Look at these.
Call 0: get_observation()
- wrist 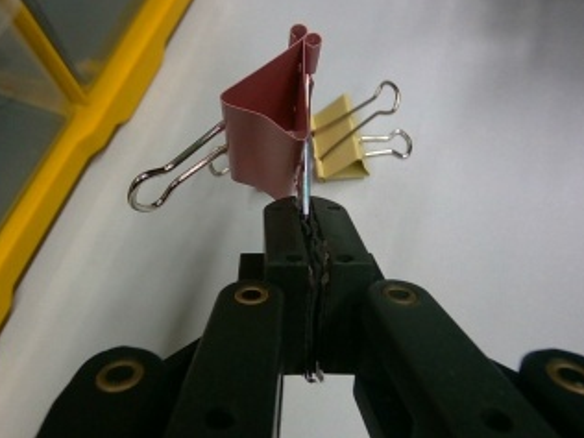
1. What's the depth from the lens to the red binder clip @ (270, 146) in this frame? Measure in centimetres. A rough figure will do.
Around 12 cm
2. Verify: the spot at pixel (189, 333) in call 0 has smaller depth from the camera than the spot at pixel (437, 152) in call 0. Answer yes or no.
Yes
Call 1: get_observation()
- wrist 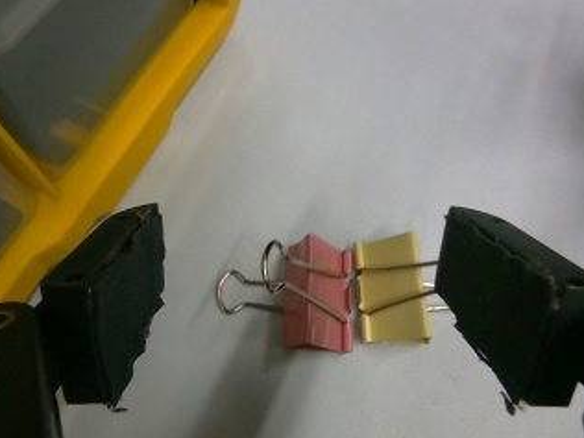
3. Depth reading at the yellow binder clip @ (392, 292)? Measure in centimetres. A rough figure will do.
Around 16 cm
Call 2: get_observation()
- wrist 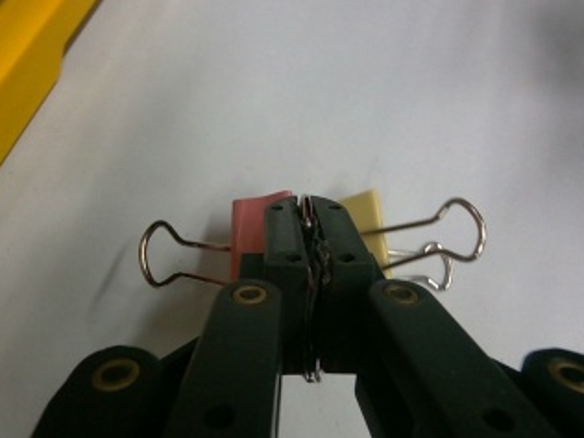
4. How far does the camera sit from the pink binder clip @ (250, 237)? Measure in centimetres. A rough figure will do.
Around 10 cm
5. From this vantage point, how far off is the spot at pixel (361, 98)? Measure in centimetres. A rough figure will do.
Around 17 cm
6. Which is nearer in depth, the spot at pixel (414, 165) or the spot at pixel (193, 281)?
The spot at pixel (193, 281)
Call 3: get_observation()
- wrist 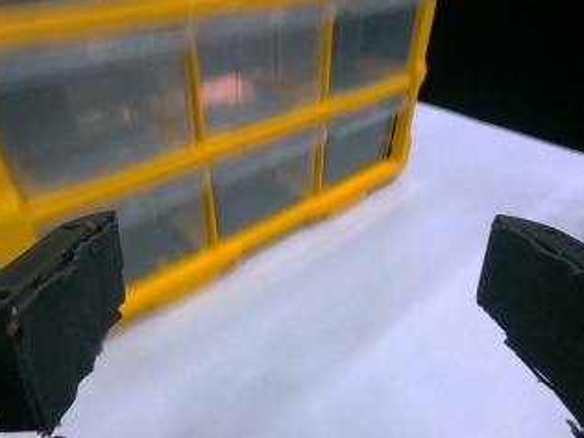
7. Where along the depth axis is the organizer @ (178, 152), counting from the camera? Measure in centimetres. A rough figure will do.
Around 27 cm
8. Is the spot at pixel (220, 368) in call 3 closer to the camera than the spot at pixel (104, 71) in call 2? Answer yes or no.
No
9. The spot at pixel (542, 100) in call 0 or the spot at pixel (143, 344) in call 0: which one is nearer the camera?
The spot at pixel (143, 344) in call 0
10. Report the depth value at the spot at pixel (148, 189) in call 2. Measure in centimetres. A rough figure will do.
Around 14 cm
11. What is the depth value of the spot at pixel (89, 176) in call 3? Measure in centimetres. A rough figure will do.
Around 24 cm
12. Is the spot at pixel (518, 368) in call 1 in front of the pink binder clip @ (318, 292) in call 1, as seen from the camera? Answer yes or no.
Yes
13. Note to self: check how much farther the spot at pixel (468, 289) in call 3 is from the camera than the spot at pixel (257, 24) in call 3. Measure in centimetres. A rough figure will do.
Around 9 cm
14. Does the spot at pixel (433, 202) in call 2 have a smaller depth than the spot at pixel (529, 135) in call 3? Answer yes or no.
Yes
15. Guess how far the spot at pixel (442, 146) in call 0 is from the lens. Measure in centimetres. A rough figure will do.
Around 23 cm
